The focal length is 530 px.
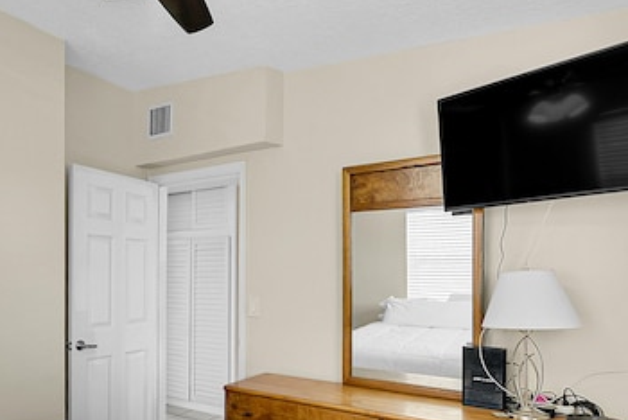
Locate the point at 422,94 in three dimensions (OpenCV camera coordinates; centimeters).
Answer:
(55, -60, 308)

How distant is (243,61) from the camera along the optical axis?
3.27 metres

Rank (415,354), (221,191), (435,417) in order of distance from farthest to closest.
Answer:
(221,191)
(415,354)
(435,417)

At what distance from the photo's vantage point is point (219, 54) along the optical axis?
10.3 feet

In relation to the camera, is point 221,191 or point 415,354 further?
point 221,191

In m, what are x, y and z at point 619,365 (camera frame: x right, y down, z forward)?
(1.33, 0.71, 2.54)

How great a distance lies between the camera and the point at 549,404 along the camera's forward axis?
8.05ft

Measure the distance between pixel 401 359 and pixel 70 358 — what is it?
1.92 metres

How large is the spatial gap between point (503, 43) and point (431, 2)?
511 millimetres

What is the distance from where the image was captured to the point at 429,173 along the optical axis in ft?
9.64

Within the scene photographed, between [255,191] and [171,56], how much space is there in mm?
964

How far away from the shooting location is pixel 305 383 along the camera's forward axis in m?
3.01

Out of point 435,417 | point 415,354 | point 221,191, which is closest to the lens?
point 435,417

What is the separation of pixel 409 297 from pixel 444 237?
1.15 feet

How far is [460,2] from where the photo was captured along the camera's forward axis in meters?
2.66

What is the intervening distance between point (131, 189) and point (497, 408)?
2.52 metres

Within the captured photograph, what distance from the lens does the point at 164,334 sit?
365 cm

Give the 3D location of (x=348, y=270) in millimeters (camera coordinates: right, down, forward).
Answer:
(183, 354, 3080)

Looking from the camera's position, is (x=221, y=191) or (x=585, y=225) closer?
(x=585, y=225)

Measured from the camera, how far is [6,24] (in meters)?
2.55

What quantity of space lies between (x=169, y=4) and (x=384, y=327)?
196cm

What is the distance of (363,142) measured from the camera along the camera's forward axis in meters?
3.20

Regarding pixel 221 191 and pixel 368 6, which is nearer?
pixel 368 6
